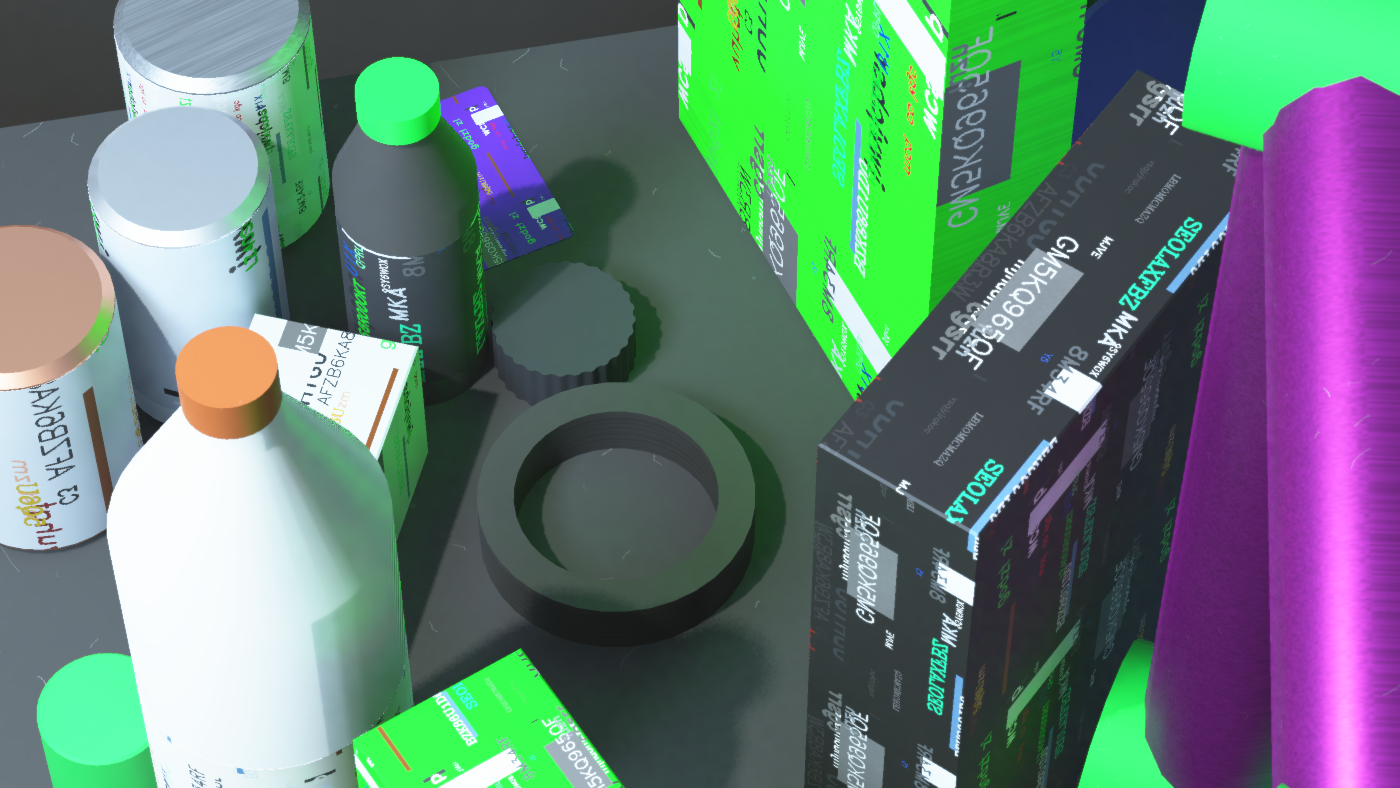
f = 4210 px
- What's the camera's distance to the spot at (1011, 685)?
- 1.35 m
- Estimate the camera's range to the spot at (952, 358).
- 1.27 m
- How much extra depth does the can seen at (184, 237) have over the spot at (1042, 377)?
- 0.24 m
